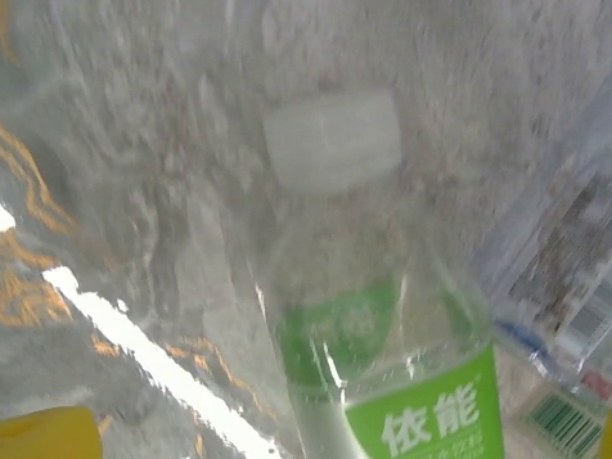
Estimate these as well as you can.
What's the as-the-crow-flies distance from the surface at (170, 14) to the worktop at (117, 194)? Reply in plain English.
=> Going straight from the surface at (170, 14) to the worktop at (117, 194) covers 2.0 in.
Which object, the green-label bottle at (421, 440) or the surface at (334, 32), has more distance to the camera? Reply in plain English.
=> Out of the green-label bottle at (421, 440) and the surface at (334, 32), the one further from the camera is the surface at (334, 32).
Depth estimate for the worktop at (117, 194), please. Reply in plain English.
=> Relative to the camera, the worktop at (117, 194) sits at a depth of 5.8 in.
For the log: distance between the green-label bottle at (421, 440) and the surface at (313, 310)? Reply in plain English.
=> distance from the green-label bottle at (421, 440) to the surface at (313, 310) is roughly 1.6 in
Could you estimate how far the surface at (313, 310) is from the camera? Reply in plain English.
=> The photo places the surface at (313, 310) at a depth of 4.9 in.
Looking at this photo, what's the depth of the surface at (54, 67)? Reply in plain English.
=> The camera is separated from the surface at (54, 67) by 5.3 in.
